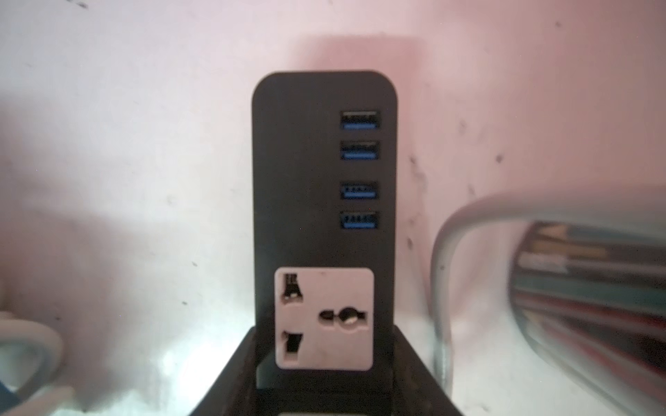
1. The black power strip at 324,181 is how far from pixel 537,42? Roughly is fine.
117 millimetres
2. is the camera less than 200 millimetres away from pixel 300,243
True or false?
true
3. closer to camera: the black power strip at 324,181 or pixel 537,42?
the black power strip at 324,181
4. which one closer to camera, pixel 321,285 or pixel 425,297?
pixel 321,285
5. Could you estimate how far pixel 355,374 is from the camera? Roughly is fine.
76 millimetres
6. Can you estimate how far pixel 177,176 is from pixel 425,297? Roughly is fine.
126 millimetres
